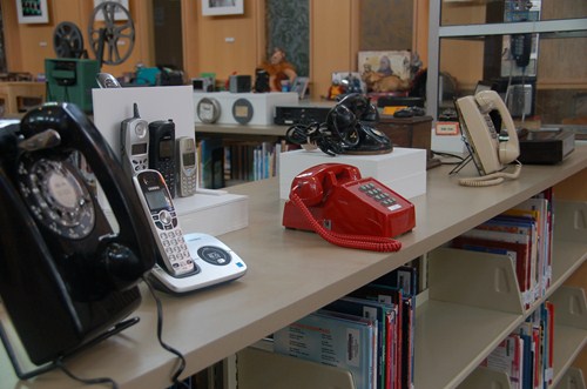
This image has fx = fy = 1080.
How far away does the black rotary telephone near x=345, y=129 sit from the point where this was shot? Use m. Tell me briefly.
Somewhere near 2.24 metres.
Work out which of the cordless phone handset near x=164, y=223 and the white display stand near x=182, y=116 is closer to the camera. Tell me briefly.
The cordless phone handset is the nearer one.
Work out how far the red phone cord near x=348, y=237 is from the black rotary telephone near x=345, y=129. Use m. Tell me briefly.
Roughly 0.41 metres.
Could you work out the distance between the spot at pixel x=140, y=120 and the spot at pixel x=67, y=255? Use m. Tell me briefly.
Somewhere around 0.49 metres.
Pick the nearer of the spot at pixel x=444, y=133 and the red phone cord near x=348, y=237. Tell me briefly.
Should be the red phone cord near x=348, y=237.
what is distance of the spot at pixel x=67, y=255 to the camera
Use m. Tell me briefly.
Looks like 1.41 metres.
